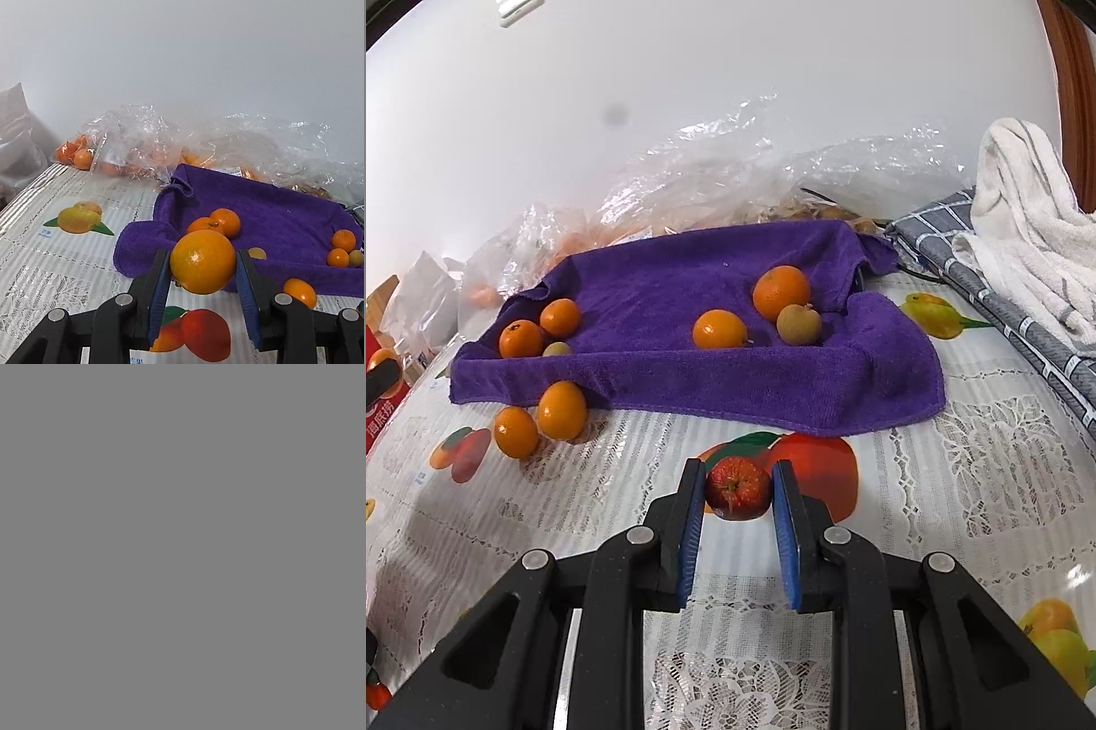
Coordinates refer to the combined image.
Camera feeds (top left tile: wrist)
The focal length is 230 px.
camera to the large orange at pixel 203,262 distance pls
Round it.
roughly 11 centimetres
The large orange at pixel 203,262: how wide? Round it.
roughly 3 centimetres
How far off is the table at pixel 20,267 from whoever took this picture? Round it.
roughly 16 centimetres
Find the real distance, not the image one, between the large orange at pixel 203,262 and the table at pixel 20,267. Round it.
roughly 19 centimetres
camera to the purple towel at pixel 281,223 distance pls
Round it.
roughly 35 centimetres
